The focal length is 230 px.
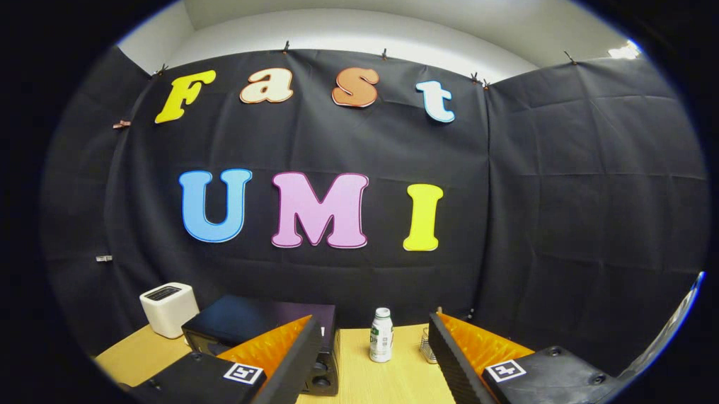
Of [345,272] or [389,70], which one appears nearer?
[345,272]

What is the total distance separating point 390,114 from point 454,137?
33.5cm

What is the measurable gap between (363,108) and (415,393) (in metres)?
1.135

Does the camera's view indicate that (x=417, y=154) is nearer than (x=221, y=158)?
No

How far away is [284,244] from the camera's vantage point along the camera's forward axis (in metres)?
0.817

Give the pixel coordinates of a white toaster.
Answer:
[169,308]

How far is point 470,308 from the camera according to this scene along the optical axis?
94.8cm

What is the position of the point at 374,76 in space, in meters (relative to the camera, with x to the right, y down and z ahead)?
(0.058, -0.697, 0.967)

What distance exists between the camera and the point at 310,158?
0.867m

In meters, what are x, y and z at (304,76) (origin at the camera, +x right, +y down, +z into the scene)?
(-0.258, -0.655, 0.889)

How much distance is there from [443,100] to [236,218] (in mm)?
1125

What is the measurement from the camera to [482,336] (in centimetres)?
9.0

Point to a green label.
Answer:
(381, 335)

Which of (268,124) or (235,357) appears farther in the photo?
(268,124)

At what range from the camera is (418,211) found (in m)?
0.934

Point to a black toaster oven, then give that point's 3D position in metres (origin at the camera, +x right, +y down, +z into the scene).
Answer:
[252, 322], at (-0.240, 0.289, 0.399)

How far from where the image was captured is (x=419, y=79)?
3.341ft

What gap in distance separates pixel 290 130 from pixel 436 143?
635 millimetres

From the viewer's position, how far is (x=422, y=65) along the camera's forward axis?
3.409 feet

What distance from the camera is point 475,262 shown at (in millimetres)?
972
